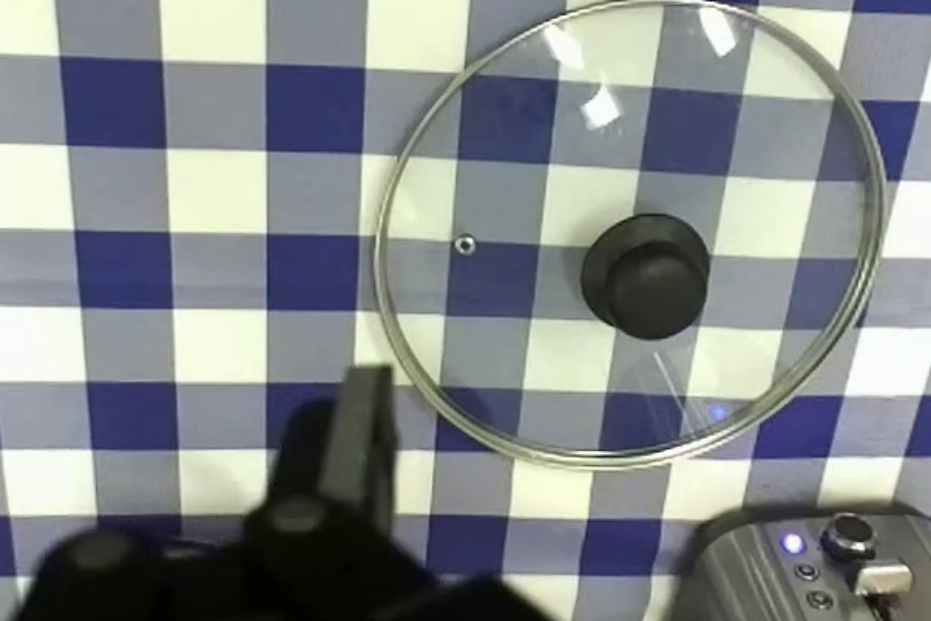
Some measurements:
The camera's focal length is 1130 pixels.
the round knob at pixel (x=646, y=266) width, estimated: 2.3 inches.
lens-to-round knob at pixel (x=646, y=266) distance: 19.9 inches.
